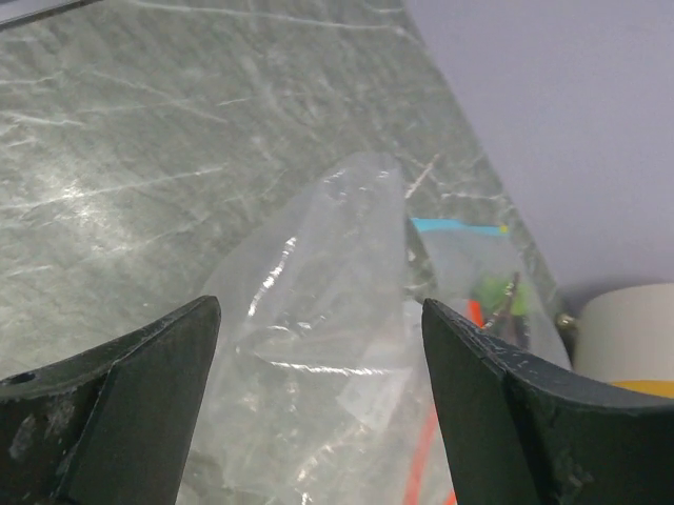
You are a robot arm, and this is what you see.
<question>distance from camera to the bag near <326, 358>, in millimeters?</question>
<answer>341 mm</answer>
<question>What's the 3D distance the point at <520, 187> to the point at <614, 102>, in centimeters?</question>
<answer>16.7 cm</answer>
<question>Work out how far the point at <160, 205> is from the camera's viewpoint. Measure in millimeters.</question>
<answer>272 mm</answer>
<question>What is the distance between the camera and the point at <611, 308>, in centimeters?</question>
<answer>59.9 cm</answer>
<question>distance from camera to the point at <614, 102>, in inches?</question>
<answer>19.3 in</answer>
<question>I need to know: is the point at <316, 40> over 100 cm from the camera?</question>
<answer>no</answer>
